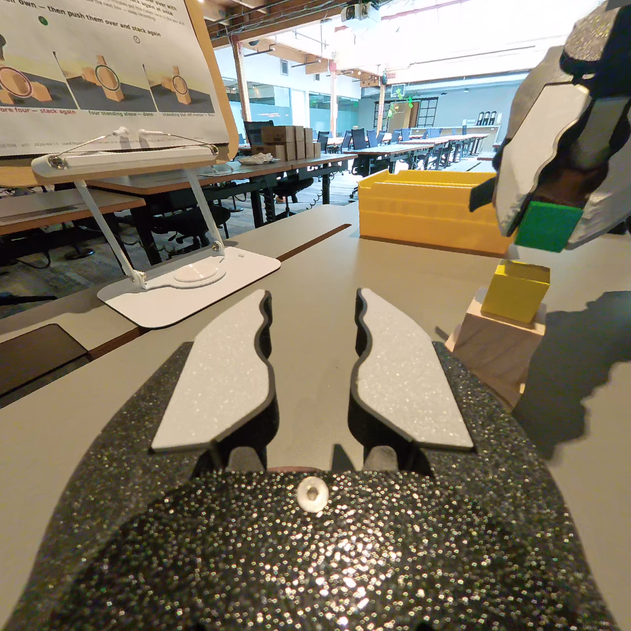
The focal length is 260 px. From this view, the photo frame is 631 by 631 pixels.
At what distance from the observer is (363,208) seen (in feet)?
1.71

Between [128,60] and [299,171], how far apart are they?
2277 mm

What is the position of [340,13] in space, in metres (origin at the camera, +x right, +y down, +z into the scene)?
(0.449, -5.318, 4.669)

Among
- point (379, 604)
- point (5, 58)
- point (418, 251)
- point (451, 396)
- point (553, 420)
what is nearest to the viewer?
point (379, 604)

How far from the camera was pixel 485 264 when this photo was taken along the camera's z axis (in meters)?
0.43

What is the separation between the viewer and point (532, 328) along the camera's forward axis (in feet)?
0.48

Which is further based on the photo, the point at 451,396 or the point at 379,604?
the point at 451,396

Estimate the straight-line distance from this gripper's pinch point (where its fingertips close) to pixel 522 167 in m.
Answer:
0.14

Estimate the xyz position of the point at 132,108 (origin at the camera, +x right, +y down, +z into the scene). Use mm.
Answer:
(-220, -249, 318)

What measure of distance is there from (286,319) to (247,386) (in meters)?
0.23

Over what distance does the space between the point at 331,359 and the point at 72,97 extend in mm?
383

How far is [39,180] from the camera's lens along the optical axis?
268 millimetres

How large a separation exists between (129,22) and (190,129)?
0.11m

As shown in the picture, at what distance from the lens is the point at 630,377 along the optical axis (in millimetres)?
228

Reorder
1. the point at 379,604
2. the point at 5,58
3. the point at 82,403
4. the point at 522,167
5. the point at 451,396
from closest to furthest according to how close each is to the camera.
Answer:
the point at 379,604 < the point at 451,396 < the point at 522,167 < the point at 82,403 < the point at 5,58

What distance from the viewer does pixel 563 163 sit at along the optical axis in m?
0.18

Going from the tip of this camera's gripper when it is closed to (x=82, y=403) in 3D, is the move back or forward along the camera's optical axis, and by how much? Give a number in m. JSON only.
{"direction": "forward", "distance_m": 0.073}

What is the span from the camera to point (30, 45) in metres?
0.25

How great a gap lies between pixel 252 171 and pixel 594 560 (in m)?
2.12

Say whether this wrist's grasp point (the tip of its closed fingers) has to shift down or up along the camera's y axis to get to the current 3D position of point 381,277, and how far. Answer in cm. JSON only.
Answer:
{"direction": "up", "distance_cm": 4.6}

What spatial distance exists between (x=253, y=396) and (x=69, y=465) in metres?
0.19

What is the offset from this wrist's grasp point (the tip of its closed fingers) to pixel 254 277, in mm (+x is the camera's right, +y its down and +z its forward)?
(-91, -47, 252)

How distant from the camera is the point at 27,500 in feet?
0.52

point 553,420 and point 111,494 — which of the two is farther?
point 553,420

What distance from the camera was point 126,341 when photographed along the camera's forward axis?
300mm

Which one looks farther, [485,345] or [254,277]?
[254,277]

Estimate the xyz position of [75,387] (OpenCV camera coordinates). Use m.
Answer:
(-0.210, 0.063, 0.231)
